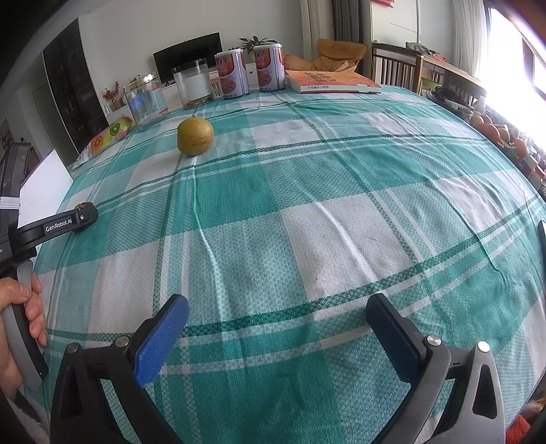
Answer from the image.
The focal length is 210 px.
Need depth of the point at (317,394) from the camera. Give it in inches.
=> roughly 3.2 inches
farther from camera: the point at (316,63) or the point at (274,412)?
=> the point at (316,63)
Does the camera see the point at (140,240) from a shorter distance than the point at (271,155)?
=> yes
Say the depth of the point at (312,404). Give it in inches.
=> roughly 3.1 inches
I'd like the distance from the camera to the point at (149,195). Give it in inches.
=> roughly 7.7 inches
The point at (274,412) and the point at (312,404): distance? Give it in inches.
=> roughly 0.7 inches
